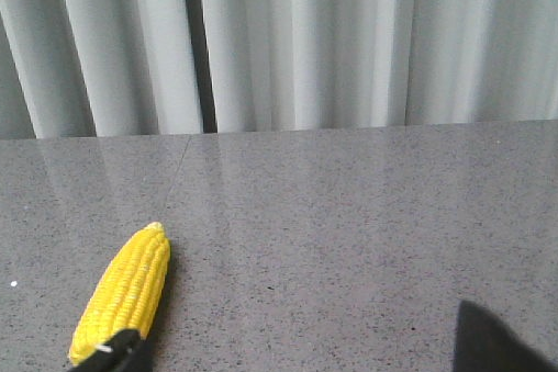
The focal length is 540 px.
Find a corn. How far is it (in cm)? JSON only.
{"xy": [124, 302], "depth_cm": 39.1}
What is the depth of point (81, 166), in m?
0.695
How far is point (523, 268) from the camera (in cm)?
48.6
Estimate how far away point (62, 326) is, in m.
0.437
